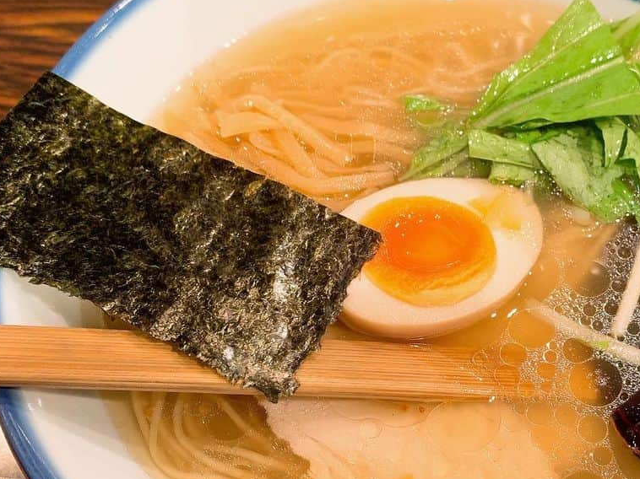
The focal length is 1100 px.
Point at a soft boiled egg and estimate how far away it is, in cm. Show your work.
Position in the image: (442, 255)
Edge pixels: (341, 312), (534, 205)
Span in the image = sqrt((534 - 341)**2 + (312 - 205)**2) = 221 px
Actual span ~ 5.3 cm
Distance from the camera = focal length * actual span / span in the image = 1100 * 5.3 / 221 = 26.4 cm
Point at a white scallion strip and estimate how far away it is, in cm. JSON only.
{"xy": [598, 338], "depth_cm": 26.0}
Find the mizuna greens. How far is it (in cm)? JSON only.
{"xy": [586, 121], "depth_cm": 27.9}
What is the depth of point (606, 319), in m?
0.265
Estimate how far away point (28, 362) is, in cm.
21.8
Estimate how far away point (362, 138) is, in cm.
29.5
